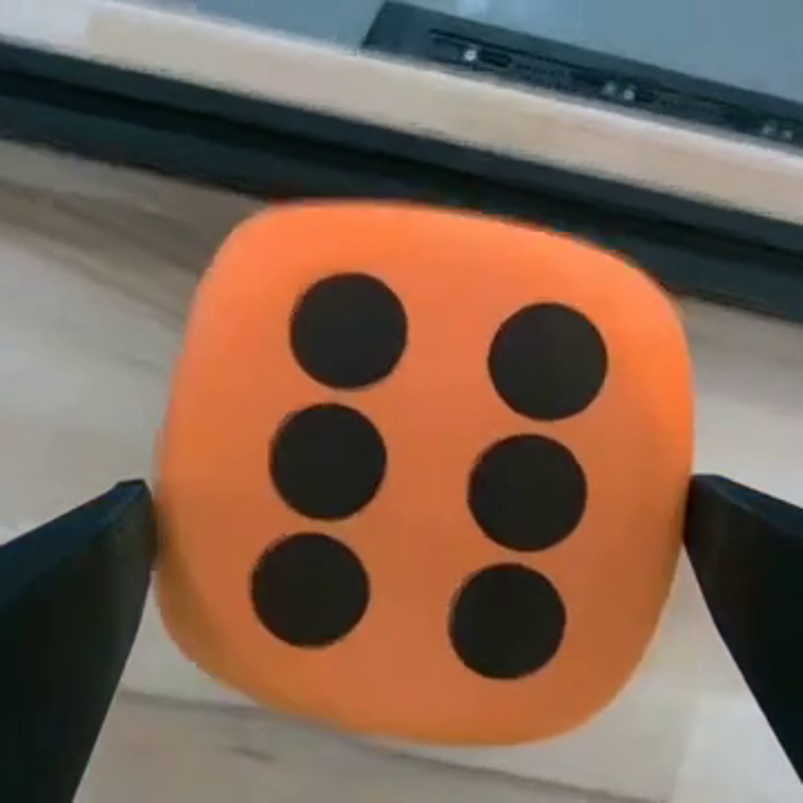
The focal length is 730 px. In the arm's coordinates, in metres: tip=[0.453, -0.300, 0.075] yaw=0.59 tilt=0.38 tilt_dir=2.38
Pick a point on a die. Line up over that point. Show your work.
Die: pixel (427, 467)
Where the gripper would land: (437, 526)
Error right in the image: about -0.001 m
Error up in the image: about 0.009 m
Image right, in the arm's axes = (cos(yaw), sin(yaw)) = (cos(0.59), sin(0.59)) = (0.831, 0.556)
Image up, in the arm's axes = (-sin(yaw), cos(yaw)) = (-0.556, 0.831)
Move = error right * image right + error up * image up = -0.001 * (0.831, 0.556) + 0.009 * (-0.556, 0.831) = (-0.006, 0.007) m
Goal = tip + move = (0.453, -0.300) + (-0.006, 0.007) = (0.447, -0.293) m
Distance to move = sqrt((-0.006)^2 + 0.007^2) = 0.009 m
Lined up before moving (within 0.02 m)? 0.009 < 0.02, so yes
